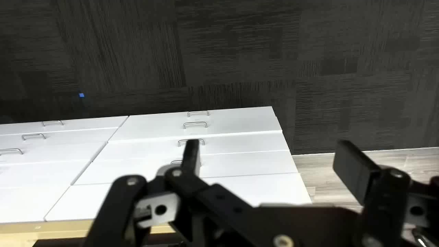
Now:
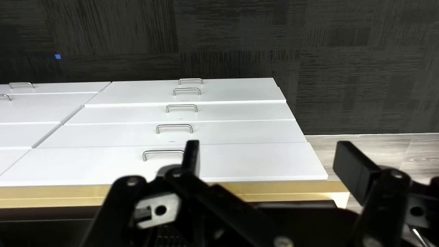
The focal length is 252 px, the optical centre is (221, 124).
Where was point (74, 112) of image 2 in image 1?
[100, 149]
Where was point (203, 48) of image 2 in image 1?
[208, 82]
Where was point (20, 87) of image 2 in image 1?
[51, 124]
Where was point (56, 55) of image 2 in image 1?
[80, 94]
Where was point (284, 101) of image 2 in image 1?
[280, 131]
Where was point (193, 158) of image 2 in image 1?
on the gripper
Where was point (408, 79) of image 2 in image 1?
[398, 100]
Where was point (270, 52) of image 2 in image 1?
[268, 82]
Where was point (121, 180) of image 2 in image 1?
on the gripper
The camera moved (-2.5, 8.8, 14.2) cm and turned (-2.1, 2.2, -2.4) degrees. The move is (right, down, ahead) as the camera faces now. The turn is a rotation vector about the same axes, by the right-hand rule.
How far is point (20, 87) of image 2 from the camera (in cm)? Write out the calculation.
Same point in image 1: (51, 124)
Lens distortion: small
Without the rotation = (51, 124) rotated by (2.1, -2.2, 2.4) degrees = (37, 107)
Shift in y = 107 - 87 = 20 px
Pixels from centre = 107 - 124 = -17 px
Depth = (focal length · move down - pixels from centre · move ahead) / shift = (252 · 8.8 - (-17) · 14.2) / 20 = (2217.6 - (-241.4)) / 20 = 2459 / 20 = 123.0 cm
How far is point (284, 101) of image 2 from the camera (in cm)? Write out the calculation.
Same point in image 1: (280, 131)
Lens distortion: small
Without the rotation = (280, 131) rotated by (2.1, -2.2, 2.4) degrees = (270, 124)
Shift in y = 124 - 101 = 23 px
Pixels from centre = 124 - 124 = 0 px
Depth = (focal length · move down - pixels from centre · move ahead) / shift = (252 · 8.8 - 0 · 14.2) / 23 = (2217.6 - 0) / 23 = 2217.6 / 23 = 96.4 cm
